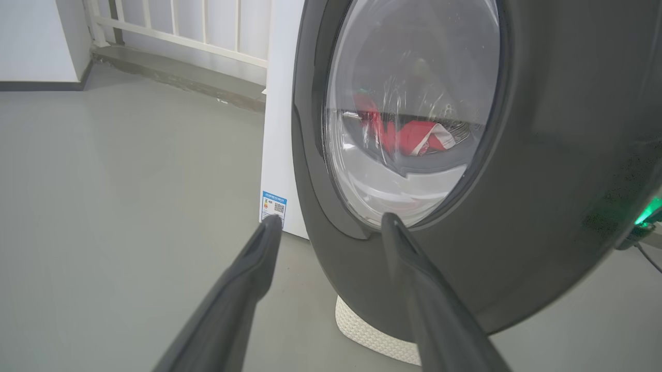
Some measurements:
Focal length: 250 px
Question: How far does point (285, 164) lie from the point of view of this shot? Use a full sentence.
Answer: Point (285, 164) sits 582 mm from the camera.

